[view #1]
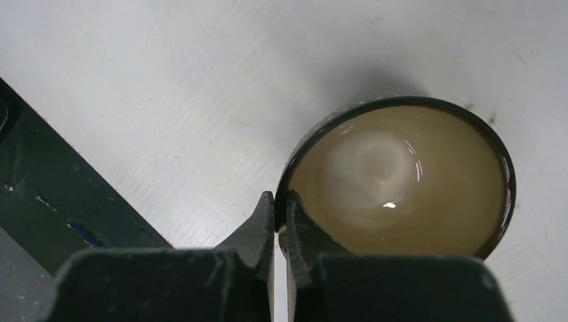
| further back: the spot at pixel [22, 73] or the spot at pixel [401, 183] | The spot at pixel [22, 73]. |
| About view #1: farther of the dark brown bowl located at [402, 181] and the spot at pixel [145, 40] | The spot at pixel [145, 40]. |
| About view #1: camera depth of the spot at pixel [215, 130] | 21.2 centimeters. |
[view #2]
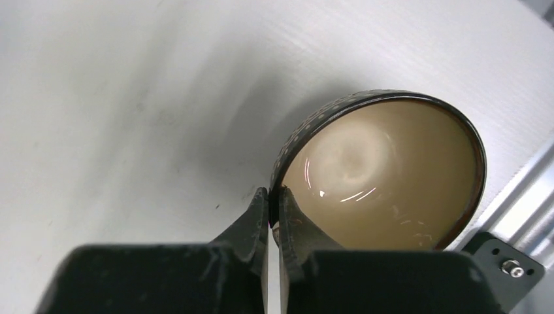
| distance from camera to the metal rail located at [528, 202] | 22.1 centimeters. |
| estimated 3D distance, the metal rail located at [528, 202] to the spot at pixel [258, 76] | 23.2 centimeters. |
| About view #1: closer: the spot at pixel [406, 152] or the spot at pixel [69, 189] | The spot at pixel [406, 152]. |
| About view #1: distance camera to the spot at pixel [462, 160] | 15.9 centimeters. |
